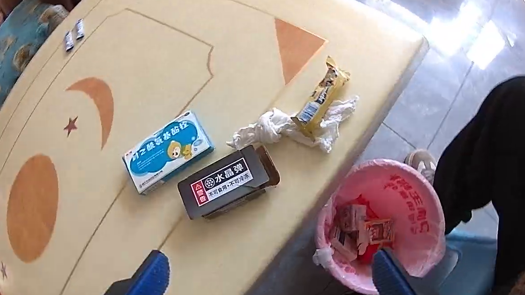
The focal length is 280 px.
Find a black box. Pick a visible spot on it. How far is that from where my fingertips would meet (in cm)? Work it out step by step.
Where the fingertips would meet: pixel (272, 251), depth ≈ 13.1 cm
Black box: pixel (228, 182), depth ≈ 30.2 cm
Ahead = object depth - fingertip depth = 30.2 - 13.1 = 17.1 cm
Right of the fingertips ≈ -4.9 cm
Down from the fingertips ≈ -3.1 cm
Total distance = sqrt(ahead^2 + right^2 + down^2) = sqrt(17.1^2 + (-4.9)^2 + (-3.1)^2) = 18.1 cm
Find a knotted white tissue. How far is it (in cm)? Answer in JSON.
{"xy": [262, 130], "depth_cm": 30.9}
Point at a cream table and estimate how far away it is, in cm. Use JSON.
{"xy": [228, 38], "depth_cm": 38.5}
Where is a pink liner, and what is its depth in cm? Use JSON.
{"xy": [417, 200], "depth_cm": 53.9}
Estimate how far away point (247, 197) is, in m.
0.30
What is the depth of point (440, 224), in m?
0.46
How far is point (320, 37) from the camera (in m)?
0.37
